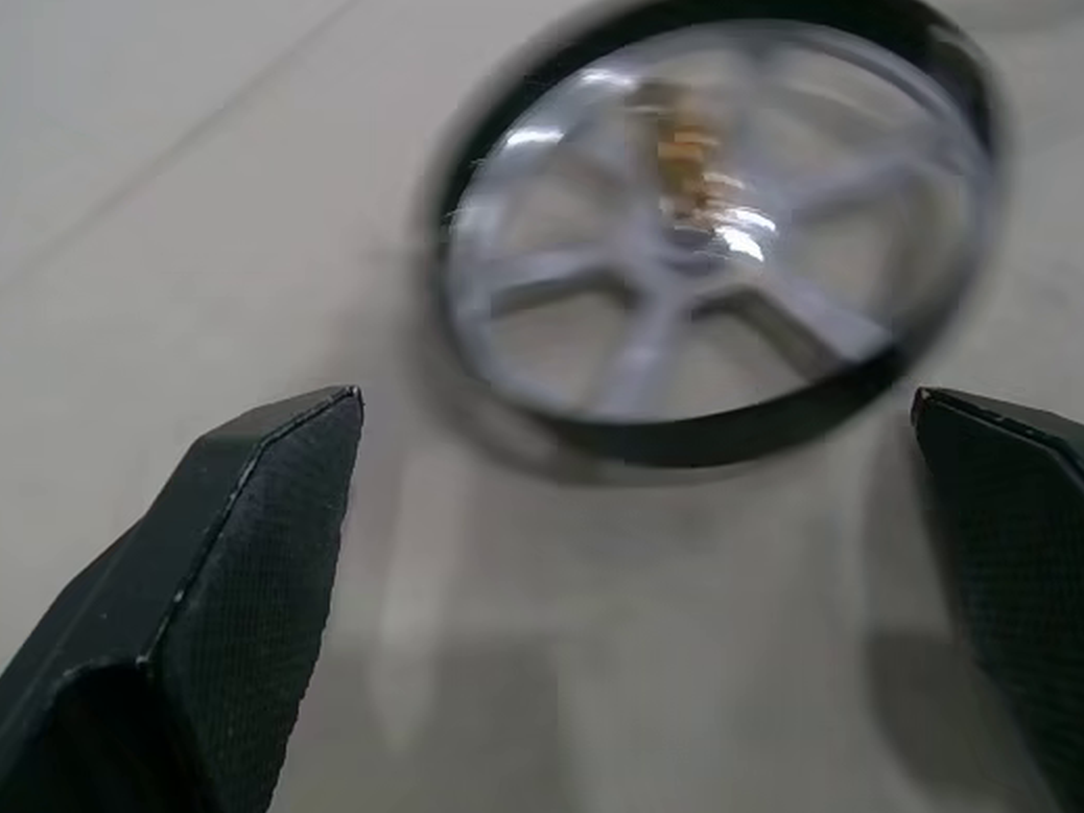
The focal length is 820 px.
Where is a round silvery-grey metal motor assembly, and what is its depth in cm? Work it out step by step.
Location: (713, 218)
Edge pixels: (433, 260), (997, 180)
Size in the image = √((997 - 433)² + (260 - 180)²) = 570 px
Real size ≈ 8.8 cm
Distance = focal length · real size / size in the image = 820 · 8.8 / 570 = 12.7 cm
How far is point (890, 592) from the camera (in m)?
0.097
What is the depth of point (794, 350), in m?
0.117
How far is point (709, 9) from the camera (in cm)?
14.7
